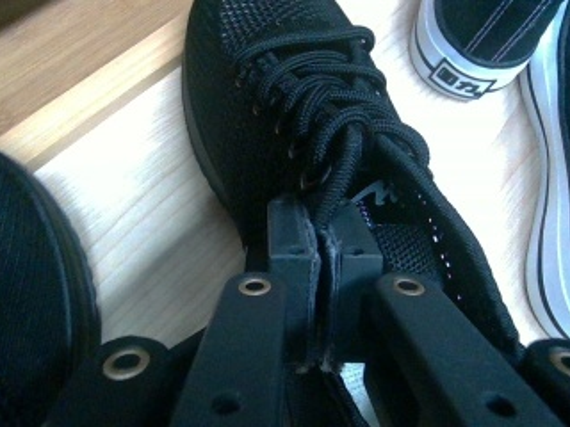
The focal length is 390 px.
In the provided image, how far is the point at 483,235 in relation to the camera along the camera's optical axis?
0.213 m

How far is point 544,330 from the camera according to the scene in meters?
0.203

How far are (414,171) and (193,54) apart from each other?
0.116 m

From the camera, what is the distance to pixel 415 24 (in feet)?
0.783

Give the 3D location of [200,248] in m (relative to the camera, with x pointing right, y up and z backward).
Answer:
(-0.042, -0.017, -0.191)

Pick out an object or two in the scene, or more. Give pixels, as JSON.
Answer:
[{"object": "black mesh shoe", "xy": [294, 105]}]

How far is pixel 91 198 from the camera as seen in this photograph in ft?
0.627

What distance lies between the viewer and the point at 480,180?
224 millimetres

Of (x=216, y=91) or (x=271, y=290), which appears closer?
(x=271, y=290)

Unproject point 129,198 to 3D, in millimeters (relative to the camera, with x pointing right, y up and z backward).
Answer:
(-79, 8, -194)

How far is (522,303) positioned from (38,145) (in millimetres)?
261

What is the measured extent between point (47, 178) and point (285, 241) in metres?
0.162

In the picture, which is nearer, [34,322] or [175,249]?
[34,322]

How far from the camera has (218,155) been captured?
16.2 cm

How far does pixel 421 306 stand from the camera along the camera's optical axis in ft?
0.227

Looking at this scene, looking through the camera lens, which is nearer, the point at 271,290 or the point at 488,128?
the point at 271,290

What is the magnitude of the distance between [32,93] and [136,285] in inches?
4.61

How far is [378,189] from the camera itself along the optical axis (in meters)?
0.113
